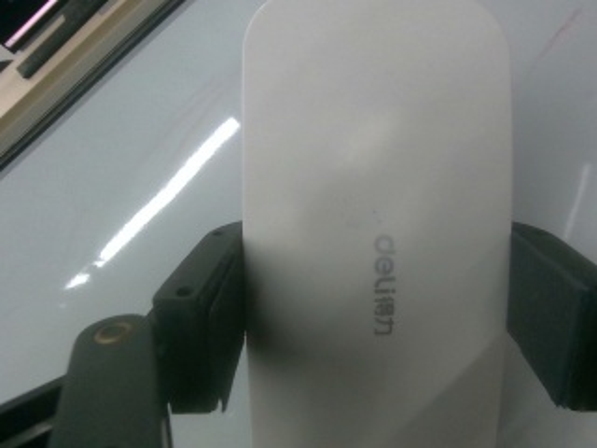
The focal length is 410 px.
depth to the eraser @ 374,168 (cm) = 9
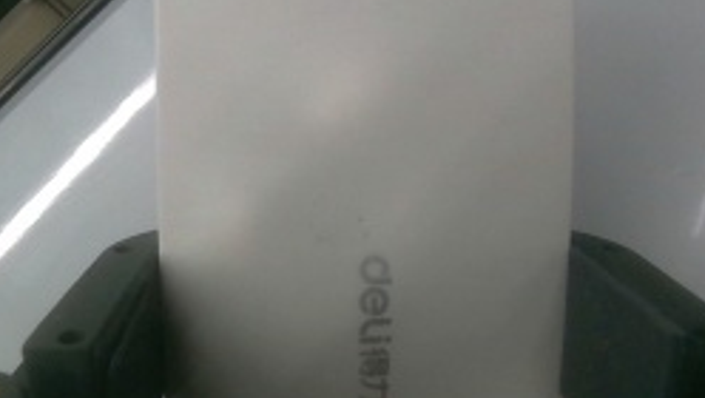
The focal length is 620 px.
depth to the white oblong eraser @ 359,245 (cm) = 9
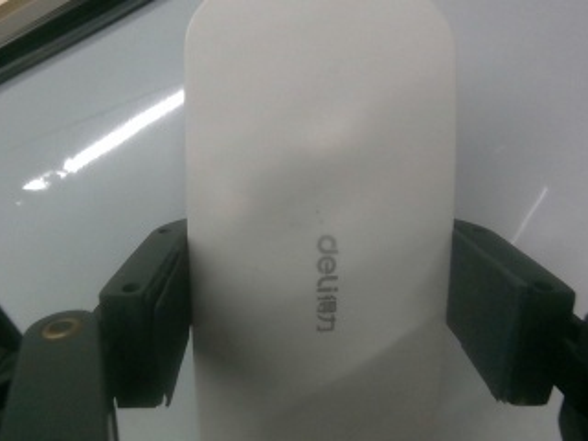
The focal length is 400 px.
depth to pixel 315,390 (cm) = 10
